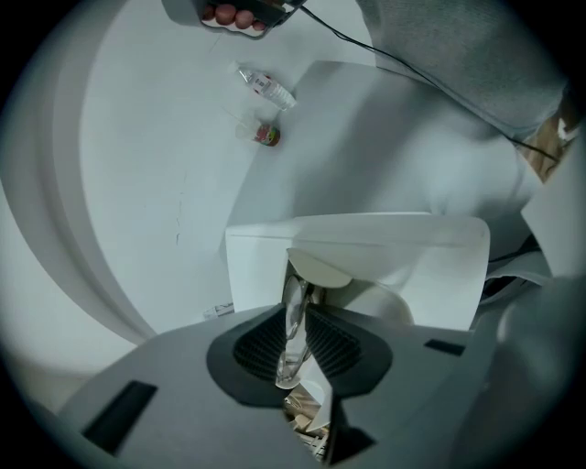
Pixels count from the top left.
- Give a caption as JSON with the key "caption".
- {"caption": "A gripper reaching over a white bin beside a pale surface"}
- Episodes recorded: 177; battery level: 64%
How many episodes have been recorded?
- 177 episodes have been recorded.
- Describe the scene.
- A wide-angle view looks down past dark gripper fingers toward a white bin holding some items, including a clear plastic one. A clear bottle and a small container with a colorful label lie on a pale surface nearby. At the top, a hand grips a device with a dark cable running from it.
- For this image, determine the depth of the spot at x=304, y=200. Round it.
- About 0.37 m.
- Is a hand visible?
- Yes, at the top.
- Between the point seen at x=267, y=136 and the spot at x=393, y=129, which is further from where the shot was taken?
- The point seen at x=267, y=136.
